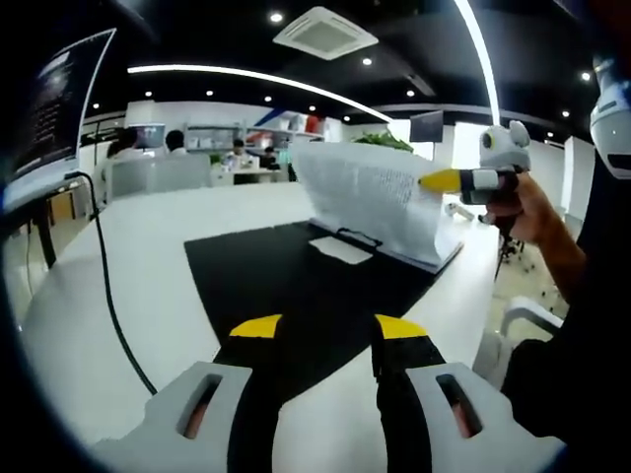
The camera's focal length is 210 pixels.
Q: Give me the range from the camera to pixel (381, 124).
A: 5828 mm
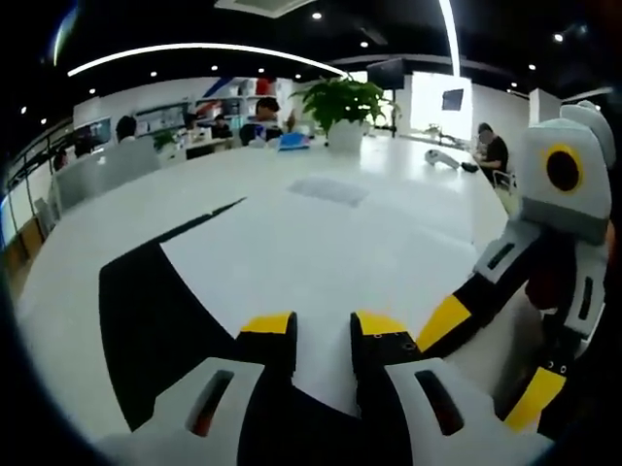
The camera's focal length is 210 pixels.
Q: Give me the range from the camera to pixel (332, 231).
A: 222 mm
